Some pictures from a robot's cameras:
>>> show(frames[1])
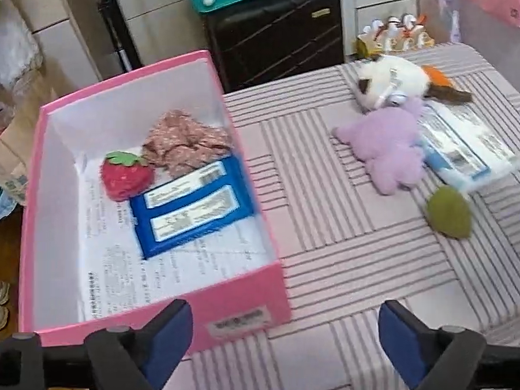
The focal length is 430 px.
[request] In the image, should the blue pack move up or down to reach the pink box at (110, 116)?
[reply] up
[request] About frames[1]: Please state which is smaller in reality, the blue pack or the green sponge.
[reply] green sponge
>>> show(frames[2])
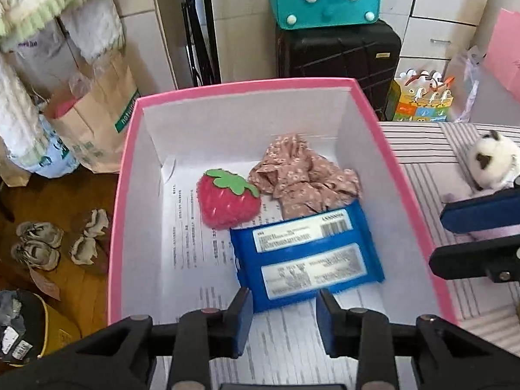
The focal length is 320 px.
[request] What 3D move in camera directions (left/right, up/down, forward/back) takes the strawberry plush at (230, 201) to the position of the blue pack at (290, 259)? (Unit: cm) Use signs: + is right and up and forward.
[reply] [+5.5, -5.3, -0.5]
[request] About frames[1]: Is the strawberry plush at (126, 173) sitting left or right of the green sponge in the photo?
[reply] left
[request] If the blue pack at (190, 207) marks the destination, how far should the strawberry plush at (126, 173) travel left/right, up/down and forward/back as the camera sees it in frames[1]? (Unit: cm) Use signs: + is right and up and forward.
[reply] [+7.8, -3.8, -1.6]
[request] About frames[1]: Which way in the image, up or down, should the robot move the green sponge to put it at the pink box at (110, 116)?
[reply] up
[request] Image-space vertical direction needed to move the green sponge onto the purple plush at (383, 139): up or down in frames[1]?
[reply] up
